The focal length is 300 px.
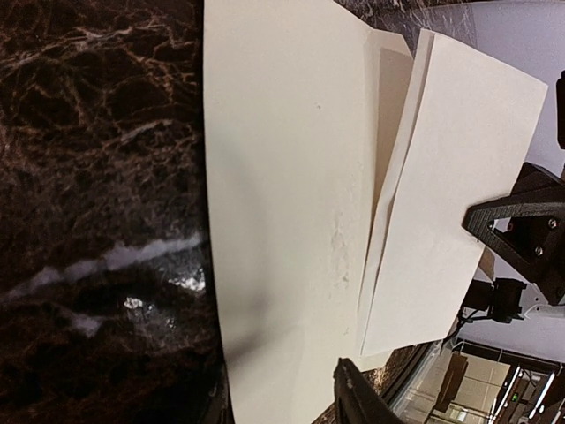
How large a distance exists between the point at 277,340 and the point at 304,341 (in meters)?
0.020

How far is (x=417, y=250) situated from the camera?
0.164 m

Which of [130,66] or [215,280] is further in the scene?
[215,280]

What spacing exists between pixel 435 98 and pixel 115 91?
0.451ft

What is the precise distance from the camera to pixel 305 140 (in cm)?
10.9

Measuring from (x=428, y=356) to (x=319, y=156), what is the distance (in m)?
0.415

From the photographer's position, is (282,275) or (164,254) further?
(282,275)

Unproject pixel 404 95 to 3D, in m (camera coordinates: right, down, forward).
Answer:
(0.086, -0.077, 0.178)

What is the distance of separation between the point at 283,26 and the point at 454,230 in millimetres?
147

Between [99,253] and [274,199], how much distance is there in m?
0.059

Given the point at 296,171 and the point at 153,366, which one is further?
the point at 296,171

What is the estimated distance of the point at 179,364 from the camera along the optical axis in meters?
0.082

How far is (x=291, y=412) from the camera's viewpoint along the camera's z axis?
0.131 metres

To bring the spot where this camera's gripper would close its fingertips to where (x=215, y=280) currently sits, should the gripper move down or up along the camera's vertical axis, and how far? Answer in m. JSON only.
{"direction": "up", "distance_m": 0.034}

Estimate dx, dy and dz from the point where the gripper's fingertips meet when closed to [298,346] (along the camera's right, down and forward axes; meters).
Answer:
(0.008, 0.005, 0.032)

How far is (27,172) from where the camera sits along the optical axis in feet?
0.157

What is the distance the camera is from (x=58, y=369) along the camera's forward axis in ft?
0.180

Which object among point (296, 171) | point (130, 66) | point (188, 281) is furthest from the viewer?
point (296, 171)

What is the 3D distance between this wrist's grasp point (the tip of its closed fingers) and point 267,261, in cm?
3.9

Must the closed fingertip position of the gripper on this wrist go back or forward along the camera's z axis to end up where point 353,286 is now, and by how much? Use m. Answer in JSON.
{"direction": "forward", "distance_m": 0.062}

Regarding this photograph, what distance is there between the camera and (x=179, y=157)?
7.5cm

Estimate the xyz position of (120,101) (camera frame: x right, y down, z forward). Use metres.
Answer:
(-0.036, -0.026, 0.061)

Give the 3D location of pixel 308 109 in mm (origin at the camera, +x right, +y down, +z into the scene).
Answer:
(13, -39, 109)

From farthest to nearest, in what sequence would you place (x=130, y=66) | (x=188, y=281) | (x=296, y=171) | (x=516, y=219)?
(x=516, y=219)
(x=296, y=171)
(x=188, y=281)
(x=130, y=66)

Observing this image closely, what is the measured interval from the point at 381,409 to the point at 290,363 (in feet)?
0.217

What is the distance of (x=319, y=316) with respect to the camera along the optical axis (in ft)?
0.434

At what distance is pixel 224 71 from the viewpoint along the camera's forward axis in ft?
0.262
